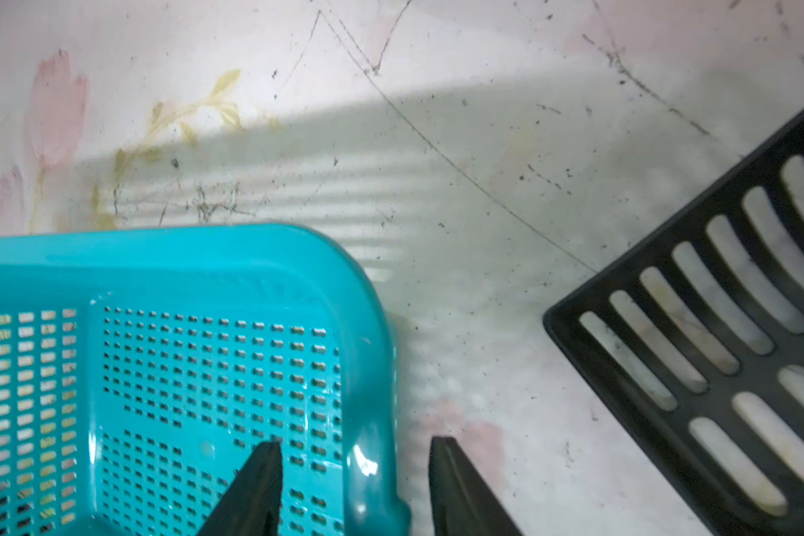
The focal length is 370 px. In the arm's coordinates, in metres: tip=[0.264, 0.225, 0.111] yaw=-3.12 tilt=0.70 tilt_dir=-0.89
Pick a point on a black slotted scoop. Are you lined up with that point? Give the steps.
Black slotted scoop: at (741, 327)
Spot straight below the gripper: (354, 459)
Gap right in the picture ≈ 0.107 m
Gap up in the picture ≈ 0.029 m
Picture right, in the arm's axes = (cos(yaw), sin(yaw)) = (cos(-3.12), sin(-3.12)) = (-1.000, -0.022)
Picture up, in the arm's axes = (-sin(yaw), cos(yaw)) = (0.022, -1.000)
Move = gap right × picture right + gap up × picture up = 0.107 × (-1.000, -0.022) + 0.029 × (0.022, -1.000) = (-0.106, -0.031) m
New position = tip + move = (0.264, 0.225) + (-0.106, -0.031) = (0.158, 0.194) m
Length of the move = √((-0.106)² + (-0.031)²) = 0.110 m
Lined up (within 0.02 m)? 0.110 ≥ 0.02, so no
